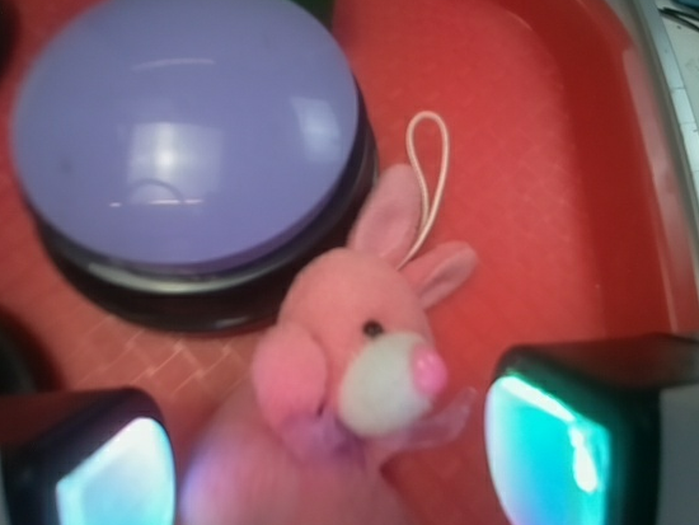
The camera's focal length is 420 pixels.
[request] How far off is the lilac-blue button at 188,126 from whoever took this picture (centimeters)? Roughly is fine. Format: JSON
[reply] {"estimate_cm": 8}
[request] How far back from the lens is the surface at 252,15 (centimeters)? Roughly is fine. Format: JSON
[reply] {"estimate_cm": 9}
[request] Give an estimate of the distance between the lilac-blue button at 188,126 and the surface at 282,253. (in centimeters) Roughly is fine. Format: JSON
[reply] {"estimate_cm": 3}
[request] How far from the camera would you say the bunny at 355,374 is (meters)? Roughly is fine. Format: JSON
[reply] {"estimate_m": 0.07}
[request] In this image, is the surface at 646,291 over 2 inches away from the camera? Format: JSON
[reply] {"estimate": true}
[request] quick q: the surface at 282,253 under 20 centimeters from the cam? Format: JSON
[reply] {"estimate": true}
